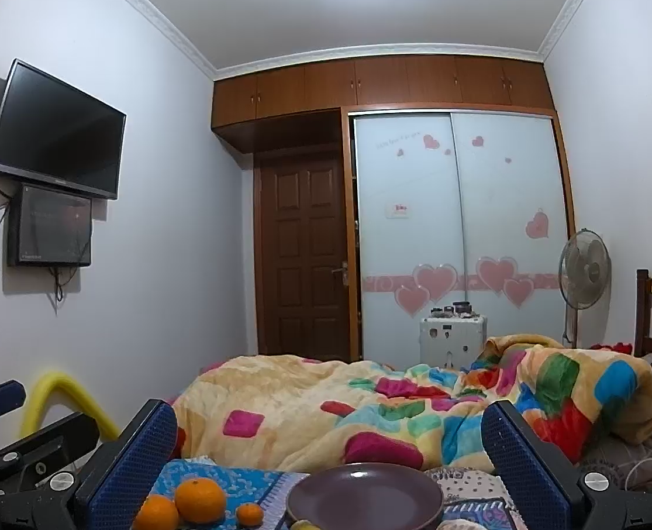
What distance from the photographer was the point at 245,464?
0.660 meters

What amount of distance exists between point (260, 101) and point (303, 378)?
2163 mm

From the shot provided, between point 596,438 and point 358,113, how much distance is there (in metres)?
2.340

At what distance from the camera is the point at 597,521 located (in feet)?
0.140

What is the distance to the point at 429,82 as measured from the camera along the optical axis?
2.261 m

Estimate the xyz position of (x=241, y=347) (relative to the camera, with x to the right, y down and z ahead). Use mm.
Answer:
(-723, 694, 2988)

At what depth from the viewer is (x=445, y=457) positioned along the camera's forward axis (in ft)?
2.057

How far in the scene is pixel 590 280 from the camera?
1.543 meters

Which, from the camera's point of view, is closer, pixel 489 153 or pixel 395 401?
pixel 395 401

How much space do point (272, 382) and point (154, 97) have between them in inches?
71.87

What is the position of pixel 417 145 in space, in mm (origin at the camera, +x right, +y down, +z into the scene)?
(613, -814, 2308)

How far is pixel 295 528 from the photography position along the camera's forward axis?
0.287 m

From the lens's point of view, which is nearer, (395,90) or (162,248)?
(162,248)

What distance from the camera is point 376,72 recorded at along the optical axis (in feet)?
7.668

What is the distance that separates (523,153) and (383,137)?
978mm

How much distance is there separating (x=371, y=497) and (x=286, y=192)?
2894mm

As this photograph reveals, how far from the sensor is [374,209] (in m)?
2.355

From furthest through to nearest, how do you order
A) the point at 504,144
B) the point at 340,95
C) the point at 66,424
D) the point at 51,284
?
1. the point at 340,95
2. the point at 504,144
3. the point at 51,284
4. the point at 66,424

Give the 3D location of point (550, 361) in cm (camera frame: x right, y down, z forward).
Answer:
(56.2, 22.7, 75.5)

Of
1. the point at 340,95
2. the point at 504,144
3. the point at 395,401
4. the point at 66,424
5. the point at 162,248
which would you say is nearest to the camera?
the point at 66,424

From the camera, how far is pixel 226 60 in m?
2.408

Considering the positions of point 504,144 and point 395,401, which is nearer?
point 395,401

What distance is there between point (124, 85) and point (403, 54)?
1.876m
